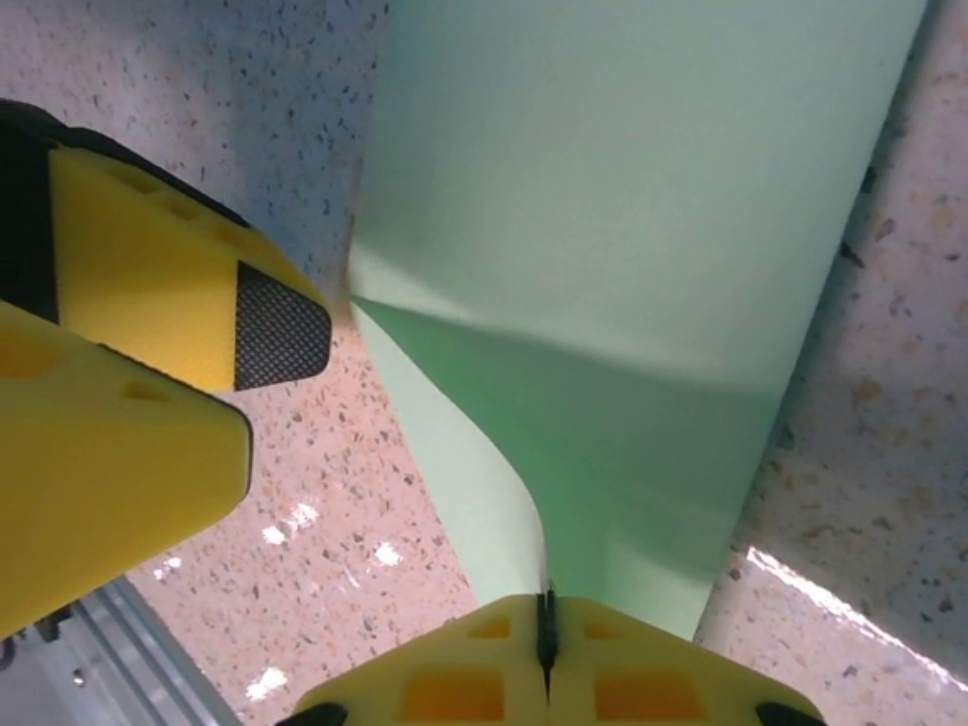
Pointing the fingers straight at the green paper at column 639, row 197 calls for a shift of 15 mm to the right and 52 mm up.
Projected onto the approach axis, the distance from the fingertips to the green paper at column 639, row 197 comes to 44 mm.
